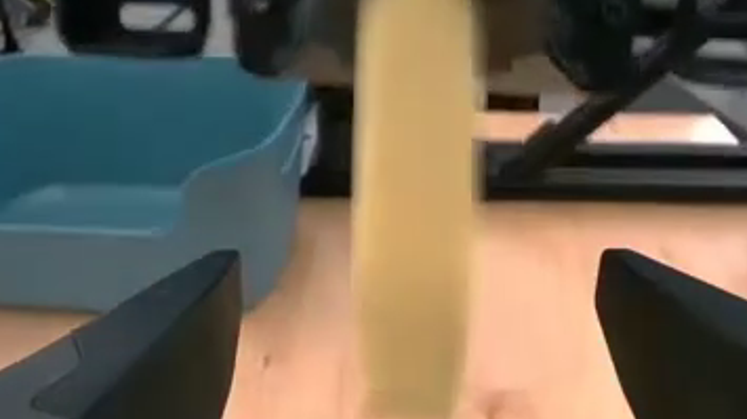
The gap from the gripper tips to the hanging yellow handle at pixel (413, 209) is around 16 mm.
